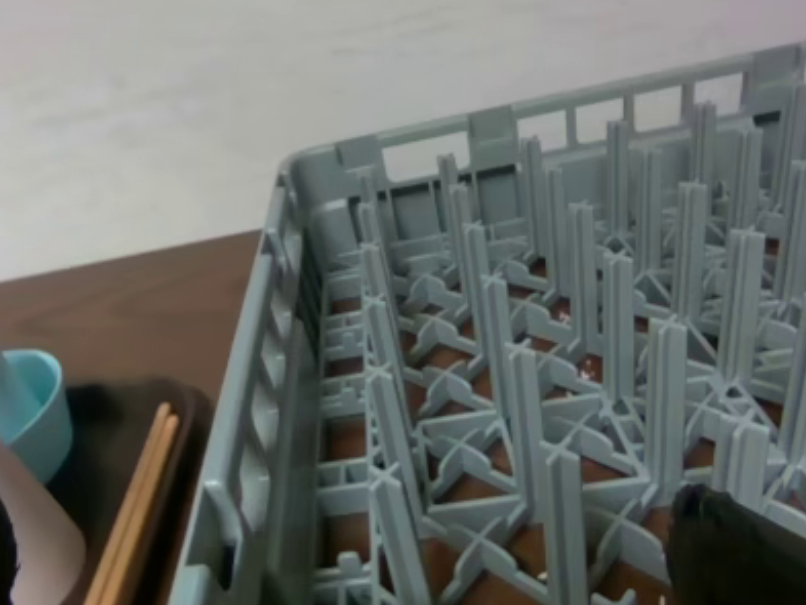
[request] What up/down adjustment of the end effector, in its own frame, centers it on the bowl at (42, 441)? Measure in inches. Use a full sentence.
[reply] In the end effector's frame, the vertical correction needed to align with the bowl at (42, 441) is 5.6 inches down.
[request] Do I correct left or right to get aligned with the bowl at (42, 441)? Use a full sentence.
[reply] The lateral correction needed for the bowl at (42, 441) is to the left.
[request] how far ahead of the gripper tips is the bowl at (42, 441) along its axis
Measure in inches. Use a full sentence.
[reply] The bowl at (42, 441) lies ahead of the gripper tips, along the gripper axis, by 8.6 inches.
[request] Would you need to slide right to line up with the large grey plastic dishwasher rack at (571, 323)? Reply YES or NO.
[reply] YES
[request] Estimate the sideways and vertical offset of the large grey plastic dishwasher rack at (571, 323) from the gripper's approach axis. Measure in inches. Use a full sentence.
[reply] Aligning the claw with the large grey plastic dishwasher rack at (571, 323) in the gripper's own frame takes 5.4 inches to the right and 3.7 inches down.
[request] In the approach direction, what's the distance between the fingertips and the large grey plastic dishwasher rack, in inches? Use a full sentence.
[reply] The fingertips would come level with the large grey plastic dishwasher rack after a forward move of 10.6 inches.
